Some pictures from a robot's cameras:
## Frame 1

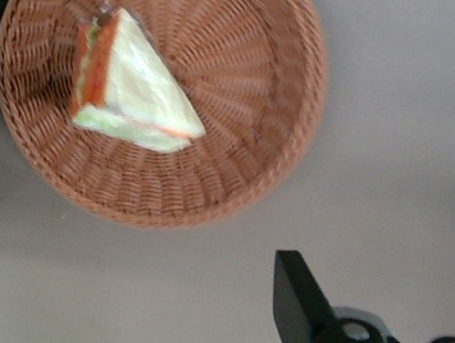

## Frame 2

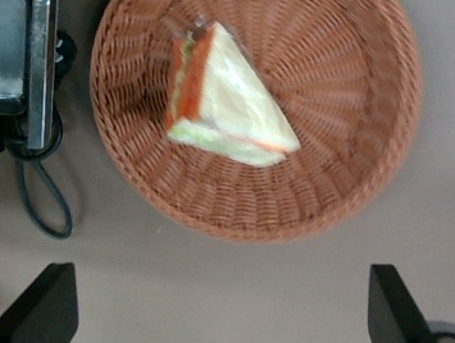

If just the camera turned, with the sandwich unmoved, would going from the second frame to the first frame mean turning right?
yes
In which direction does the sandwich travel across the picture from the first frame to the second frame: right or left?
right
